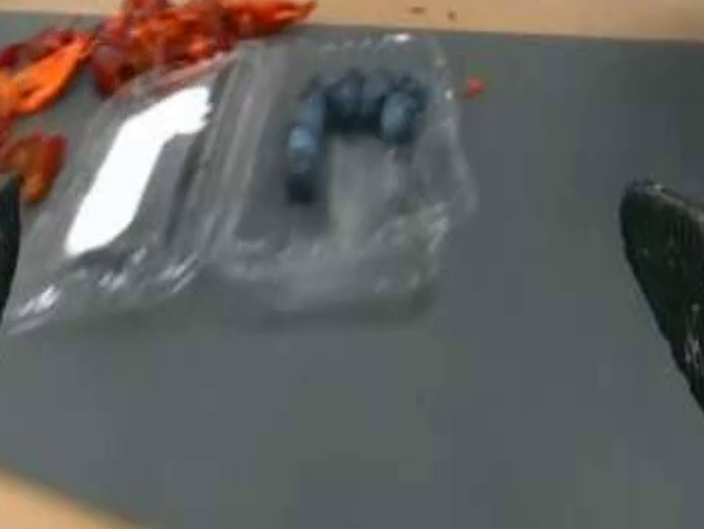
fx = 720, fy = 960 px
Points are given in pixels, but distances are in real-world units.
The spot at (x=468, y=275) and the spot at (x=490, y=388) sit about 5.7 cm from each other.
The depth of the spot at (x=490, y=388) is 26.6 cm.
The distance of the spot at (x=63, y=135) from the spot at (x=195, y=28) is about 11.6 cm.
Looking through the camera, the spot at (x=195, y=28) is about 50.2 cm away.
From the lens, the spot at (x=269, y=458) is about 24.4 cm away.
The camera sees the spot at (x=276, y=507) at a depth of 22.9 cm.
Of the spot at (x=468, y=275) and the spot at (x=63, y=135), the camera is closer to the spot at (x=468, y=275).
